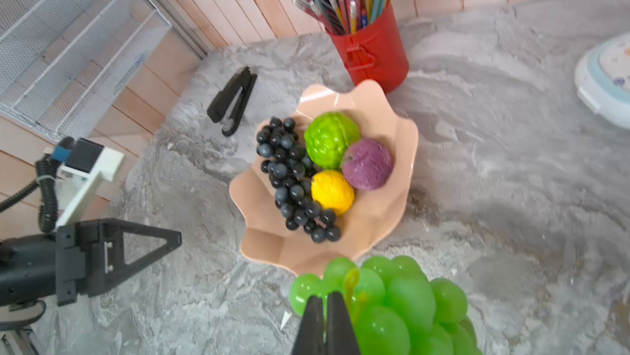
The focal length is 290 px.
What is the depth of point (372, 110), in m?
0.386
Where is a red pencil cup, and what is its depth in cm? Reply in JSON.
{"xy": [370, 50], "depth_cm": 38.9}
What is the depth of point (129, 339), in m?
0.434
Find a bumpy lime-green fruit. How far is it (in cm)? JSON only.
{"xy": [333, 133], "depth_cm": 35.6}
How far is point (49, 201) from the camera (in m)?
0.285
